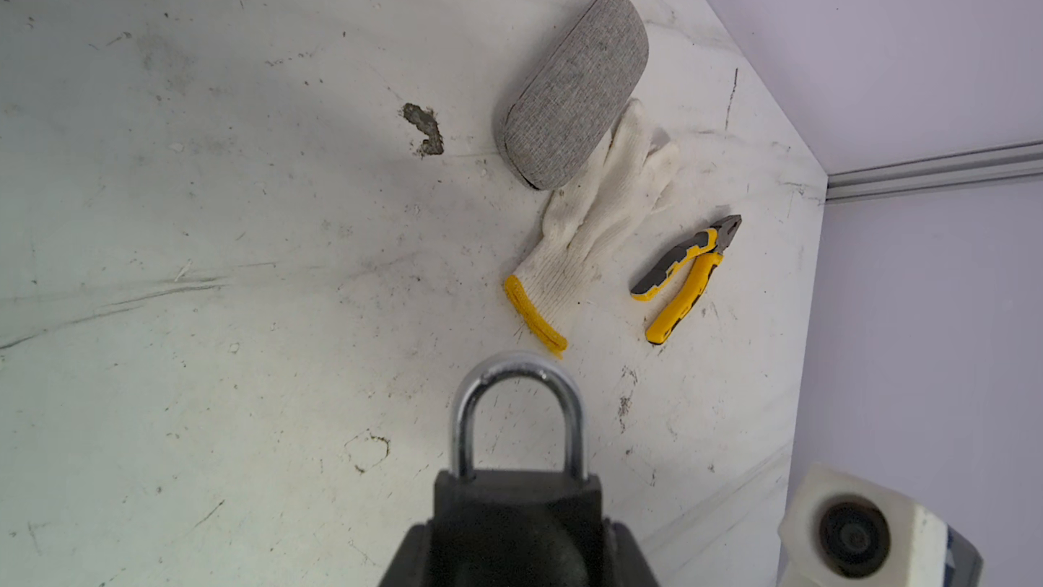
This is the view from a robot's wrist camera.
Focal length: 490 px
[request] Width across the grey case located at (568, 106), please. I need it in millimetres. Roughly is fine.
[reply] 62
